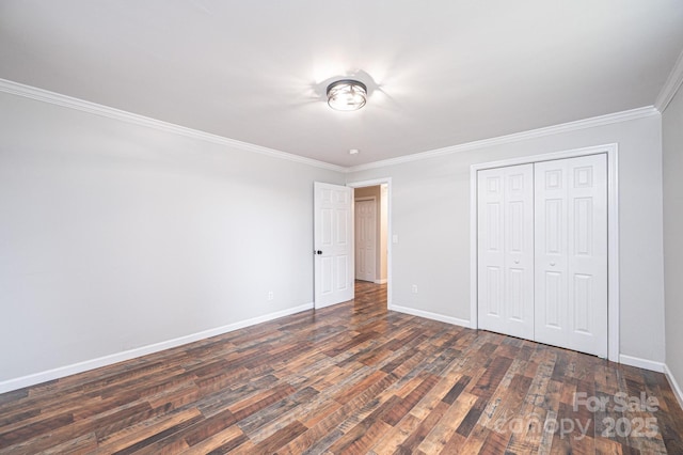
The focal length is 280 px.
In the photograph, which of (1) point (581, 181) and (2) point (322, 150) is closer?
(1) point (581, 181)

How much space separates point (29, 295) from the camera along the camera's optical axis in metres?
2.42

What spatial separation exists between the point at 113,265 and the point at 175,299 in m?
0.72

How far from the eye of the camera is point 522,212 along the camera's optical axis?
3.44m

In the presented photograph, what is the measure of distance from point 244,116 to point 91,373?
286 centimetres

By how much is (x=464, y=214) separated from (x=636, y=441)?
2590 mm

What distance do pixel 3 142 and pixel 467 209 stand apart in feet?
15.6

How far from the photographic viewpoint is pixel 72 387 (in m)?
2.43

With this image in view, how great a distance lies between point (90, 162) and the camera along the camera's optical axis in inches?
107

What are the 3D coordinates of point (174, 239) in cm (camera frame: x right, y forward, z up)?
(-191, 325, -14)

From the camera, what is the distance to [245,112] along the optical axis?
9.36 ft

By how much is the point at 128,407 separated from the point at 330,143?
11.0 ft

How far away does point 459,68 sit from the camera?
2.04 metres

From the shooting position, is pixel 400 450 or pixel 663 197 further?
pixel 663 197

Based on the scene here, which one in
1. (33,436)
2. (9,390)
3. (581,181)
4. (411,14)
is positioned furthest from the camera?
(581,181)

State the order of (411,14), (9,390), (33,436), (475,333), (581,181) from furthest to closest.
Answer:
(475,333), (581,181), (9,390), (33,436), (411,14)

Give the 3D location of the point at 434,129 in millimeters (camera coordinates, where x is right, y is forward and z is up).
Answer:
(1088, 3305, 1137)

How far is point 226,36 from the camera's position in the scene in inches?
67.7

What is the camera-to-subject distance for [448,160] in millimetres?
4043

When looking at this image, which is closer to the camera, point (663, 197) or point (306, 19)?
point (306, 19)

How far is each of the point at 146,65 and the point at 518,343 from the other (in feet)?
14.7

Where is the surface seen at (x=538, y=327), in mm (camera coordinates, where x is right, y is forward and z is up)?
(2316, 3338, -1174)

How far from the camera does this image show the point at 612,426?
1936mm
